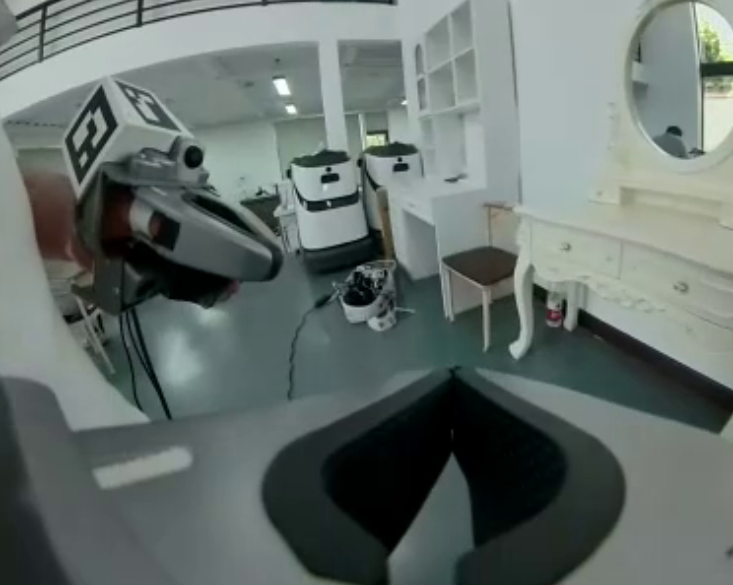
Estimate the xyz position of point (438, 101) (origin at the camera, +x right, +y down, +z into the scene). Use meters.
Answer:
(0.505, -1.507, 1.995)

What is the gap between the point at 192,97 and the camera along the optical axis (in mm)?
4032

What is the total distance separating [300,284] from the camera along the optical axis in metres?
3.013

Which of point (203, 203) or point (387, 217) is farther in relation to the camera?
point (387, 217)

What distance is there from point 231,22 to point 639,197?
444.5cm

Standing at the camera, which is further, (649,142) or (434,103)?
(434,103)

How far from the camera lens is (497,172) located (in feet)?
5.382

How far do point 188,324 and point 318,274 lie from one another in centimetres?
131.3

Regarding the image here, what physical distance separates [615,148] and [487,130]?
833 millimetres

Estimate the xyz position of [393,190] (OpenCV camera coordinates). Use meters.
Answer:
(0.207, -0.886, 2.498)

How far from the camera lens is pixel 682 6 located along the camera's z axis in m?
0.339

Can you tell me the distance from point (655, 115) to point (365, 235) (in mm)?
2739

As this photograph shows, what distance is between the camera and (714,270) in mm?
415

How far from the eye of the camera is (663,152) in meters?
0.672

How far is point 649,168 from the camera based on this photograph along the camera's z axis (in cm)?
75.3

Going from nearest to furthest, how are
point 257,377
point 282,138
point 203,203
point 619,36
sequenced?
1. point 203,203
2. point 619,36
3. point 257,377
4. point 282,138

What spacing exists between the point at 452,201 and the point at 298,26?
10.418 ft

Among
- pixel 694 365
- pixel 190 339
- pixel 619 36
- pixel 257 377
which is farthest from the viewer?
pixel 190 339

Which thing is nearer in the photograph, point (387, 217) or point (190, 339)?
point (190, 339)

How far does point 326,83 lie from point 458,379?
13.160 ft

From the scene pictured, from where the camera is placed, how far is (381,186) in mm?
2939

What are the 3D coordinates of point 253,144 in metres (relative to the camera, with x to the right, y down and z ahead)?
(-2.085, -2.445, 4.856)

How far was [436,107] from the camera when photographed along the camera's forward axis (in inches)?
80.26
